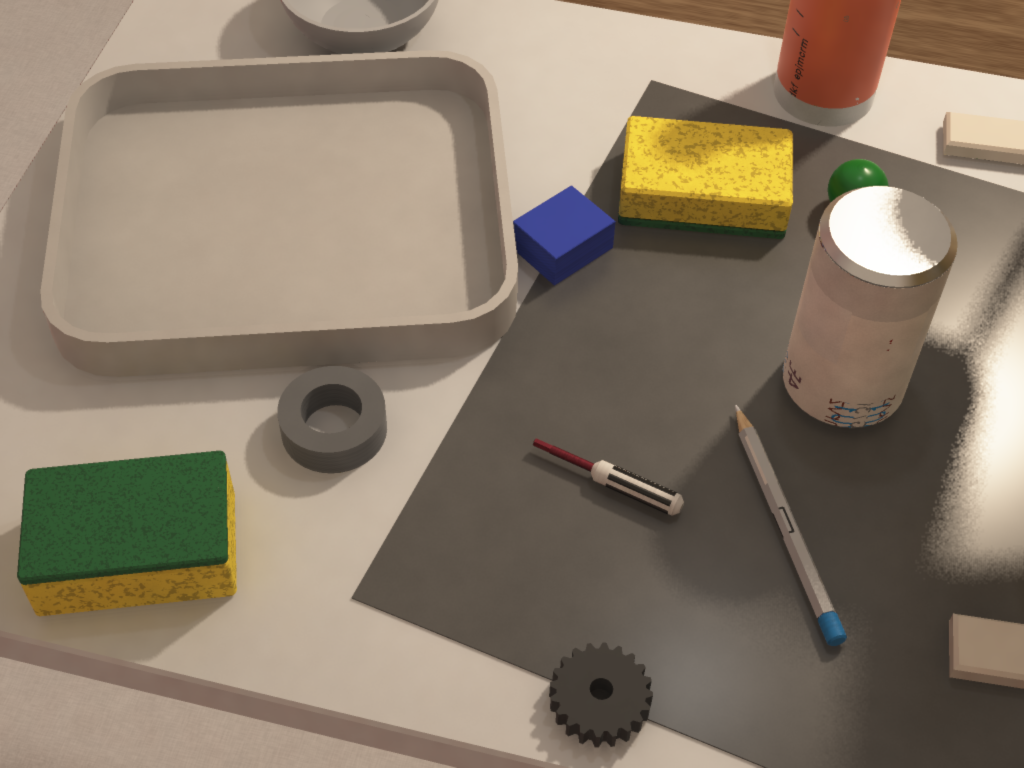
The segment joining the block near [563, 234] and the surface at [610, 569] has a length of 206 mm.
The real-world distance between the surface at [444, 257] and the can near [867, 304] is approximately 259 mm.
From where the picture was taken, the tray near [280, 214] is about 883 mm away.
The vector from the screwdriver near [622, 481] to the tray near [280, 214] has a length of 272 mm.
The can near [867, 304] lies at roughly 715 mm from the camera.
The estimated depth of the screwdriver near [622, 481] from the camera is 762 mm.
